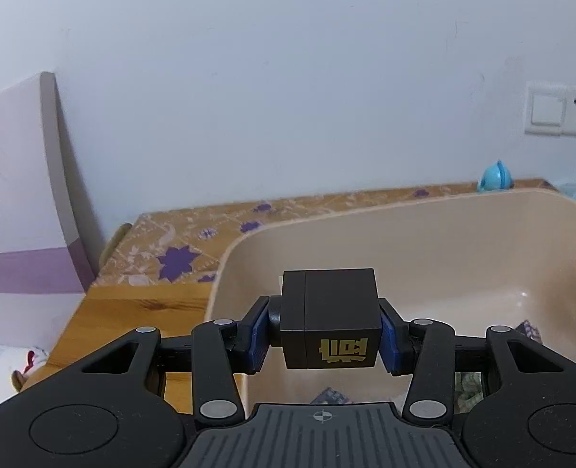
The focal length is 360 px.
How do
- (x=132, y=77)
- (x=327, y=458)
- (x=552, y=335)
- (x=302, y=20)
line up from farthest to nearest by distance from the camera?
(x=132, y=77) → (x=302, y=20) → (x=552, y=335) → (x=327, y=458)

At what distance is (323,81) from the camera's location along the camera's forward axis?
18.63 inches

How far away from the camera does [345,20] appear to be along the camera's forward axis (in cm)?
42.4

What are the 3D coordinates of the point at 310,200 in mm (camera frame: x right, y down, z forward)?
(35, -52, 551)

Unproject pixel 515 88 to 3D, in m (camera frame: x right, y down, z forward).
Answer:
(0.361, -0.233, 0.450)

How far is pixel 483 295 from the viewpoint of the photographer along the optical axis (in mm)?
304

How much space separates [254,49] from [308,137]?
0.155m

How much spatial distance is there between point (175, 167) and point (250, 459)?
0.551 metres

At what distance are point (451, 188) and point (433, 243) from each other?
29.9 centimetres

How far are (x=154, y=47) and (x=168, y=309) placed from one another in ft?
1.219

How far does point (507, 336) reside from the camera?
0.081 meters

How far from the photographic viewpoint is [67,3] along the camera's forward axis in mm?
400

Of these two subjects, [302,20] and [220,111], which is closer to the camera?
[302,20]

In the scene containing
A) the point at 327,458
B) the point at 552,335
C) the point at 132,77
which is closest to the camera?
the point at 327,458

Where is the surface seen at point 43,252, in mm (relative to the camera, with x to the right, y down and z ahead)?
(-440, 36, 525)

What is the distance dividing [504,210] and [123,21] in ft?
1.829

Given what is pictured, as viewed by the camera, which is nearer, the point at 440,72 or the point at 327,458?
the point at 327,458

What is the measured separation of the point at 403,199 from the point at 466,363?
45.7 cm

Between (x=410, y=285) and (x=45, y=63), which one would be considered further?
(x=45, y=63)

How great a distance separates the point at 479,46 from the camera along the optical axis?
1.388 feet

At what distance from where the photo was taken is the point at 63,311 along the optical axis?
0.573m

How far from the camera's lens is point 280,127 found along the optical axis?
20.20 inches

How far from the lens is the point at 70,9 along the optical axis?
40.6 cm
